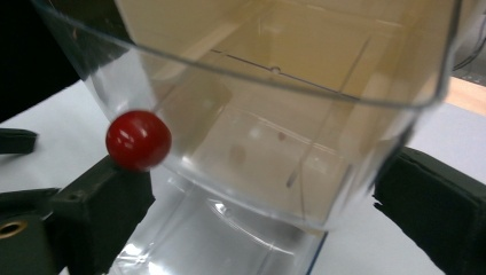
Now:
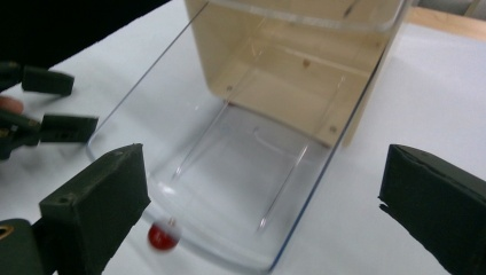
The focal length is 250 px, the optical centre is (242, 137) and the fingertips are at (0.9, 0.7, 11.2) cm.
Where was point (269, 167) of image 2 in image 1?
[241, 253]
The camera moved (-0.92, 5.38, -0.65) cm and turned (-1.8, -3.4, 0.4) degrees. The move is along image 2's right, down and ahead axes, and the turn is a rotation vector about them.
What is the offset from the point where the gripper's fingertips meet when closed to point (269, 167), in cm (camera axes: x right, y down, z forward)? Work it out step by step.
Same point in image 1: (241, 253)
Lens distortion: small
Corrected for the turn = (241, 253) rotated by (1.8, 3.4, -0.4) degrees = (257, 244)
Disparity in y = 244 - 167 = 77 px
Pixels from centre = 244 - 137 = 107 px
Depth = (focal length * move down - pixels from centre * move ahead) / disparity = (250 * 5.38 - 107 * (-0.65)) / 77 = (1345 - (-69.55)) / 77 = 1414.55 / 77 = 18.4 cm
Right of the camera = (x - centre x) * depth / focal length = (269 - 242) * 18.4 / 250 = 2.0 cm
Down from the camera = (y - centre y) * depth / focal length = (167 - 137) * 18.4 / 250 = 2.2 cm
Offset = (right, down, depth) - fingertips = (2.0, 2.2, 18.4) - (0.9, 0.7, 11.2) = (1.1, 1.5, 7.2) cm
Is that point where the fingertips would close? no
